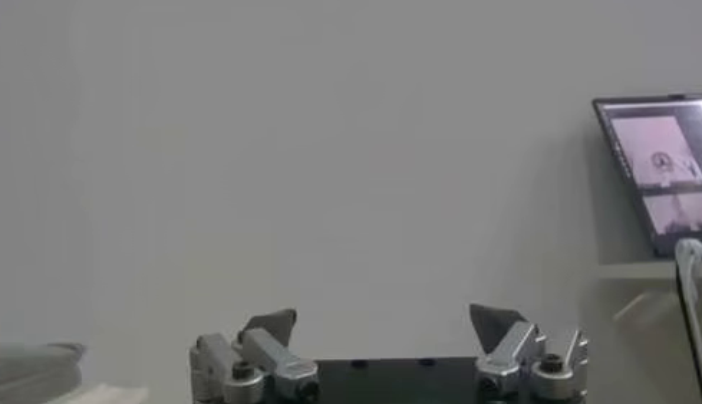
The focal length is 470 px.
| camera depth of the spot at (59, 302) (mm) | 595 |
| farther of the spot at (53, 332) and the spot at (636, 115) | spot at (636, 115) |
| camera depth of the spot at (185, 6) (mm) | 664 |
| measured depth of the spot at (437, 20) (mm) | 706 |
